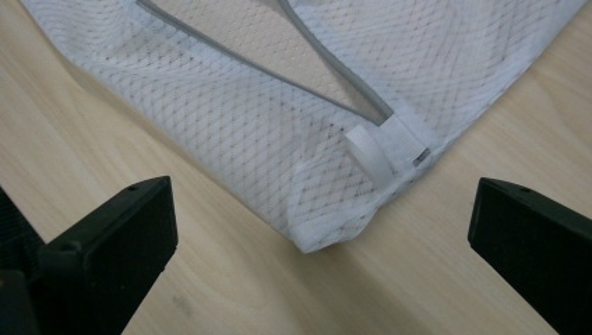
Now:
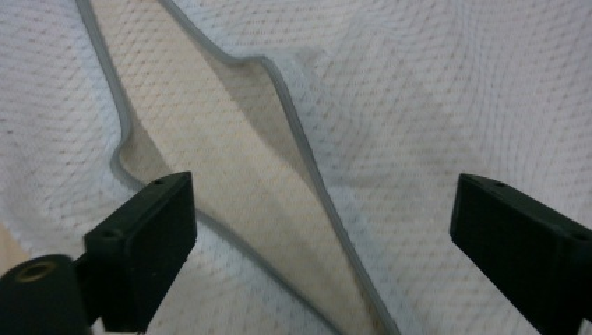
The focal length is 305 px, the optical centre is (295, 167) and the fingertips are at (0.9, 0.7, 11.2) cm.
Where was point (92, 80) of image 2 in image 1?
out of view
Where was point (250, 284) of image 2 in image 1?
[239, 75]
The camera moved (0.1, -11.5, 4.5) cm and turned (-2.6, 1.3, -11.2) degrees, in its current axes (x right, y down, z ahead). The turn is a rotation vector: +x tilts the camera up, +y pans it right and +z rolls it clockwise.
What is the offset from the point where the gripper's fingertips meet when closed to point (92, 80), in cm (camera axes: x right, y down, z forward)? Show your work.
In image 1: out of view, so can't triangulate
Depth ≈ 15.4 cm
Right of the camera ≈ -10.4 cm
Down from the camera ≈ -4.4 cm
Offset = (right, down, depth) - fingertips = (-10.4, -4.4, 15.4) - (0.9, 0.7, 11.2) = (-11.3, -5.1, 4.2) cm
Between the fingers? no
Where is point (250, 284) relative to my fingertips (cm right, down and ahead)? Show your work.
In image 1: (239, 75)
Lens distortion: small
With the camera's turn undone = (239, 75) rotated by (2.6, -1.3, 11.2) degrees = (252, 49)
Disparity in y = 49 - 284 = -235 px
Pixels from centre = 49 - 167 = -118 px
Depth = (focal length × move down - pixels from centre × move ahead) / disparity = (305 × (-11.5) - (-118) × 4.5) / (-235) = (-3507.5 - (-531)) / (-235) = -2976.5 / (-235) = 12.7 cm
Right of the camera = (x - centre x) × depth / focal length = (250 - 295) × 12.7 / 305 = -1.9 cm
Down from the camera = (y - centre y) × depth / focal length = (284 - 167) × 12.7 / 305 = 4.9 cm
Offset = (right, down, depth) - fingertips = (-1.9, 4.9, 12.7) - (0.9, 0.7, 11.2) = (-2.8, 4.2, 1.5) cm
Between the fingers? no
